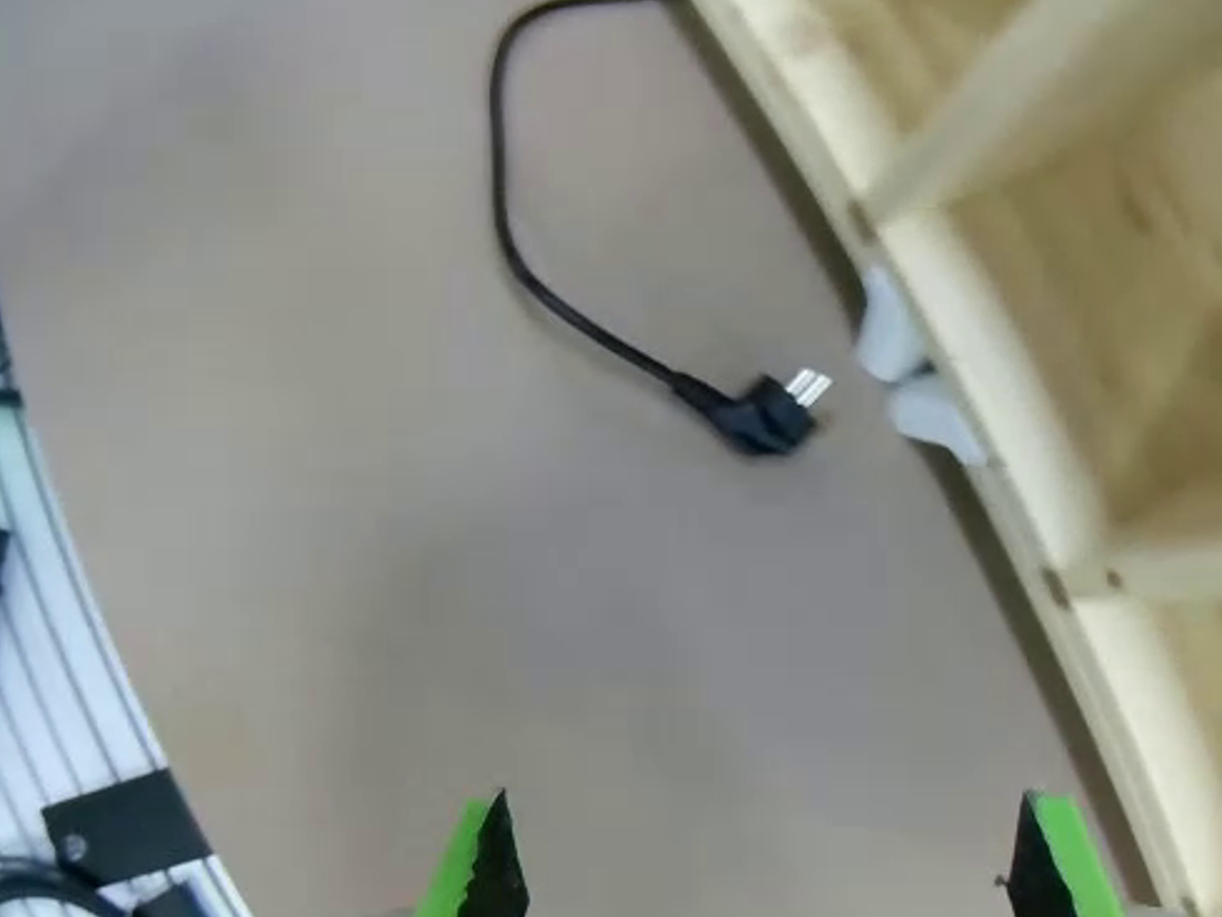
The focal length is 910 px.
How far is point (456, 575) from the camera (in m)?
0.394
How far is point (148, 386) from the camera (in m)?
0.359
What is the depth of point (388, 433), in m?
0.391
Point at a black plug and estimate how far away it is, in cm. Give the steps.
Pixel: (765, 421)
Edges: (751, 385), (753, 452)
Size in the image = √((753 − 751)² + (452 − 385)²) = 67 px
True size ≈ 3.1 cm
Distance from the camera = focal length × true size / size in the image = 910 × 3.1 / 67 = 42.1 cm
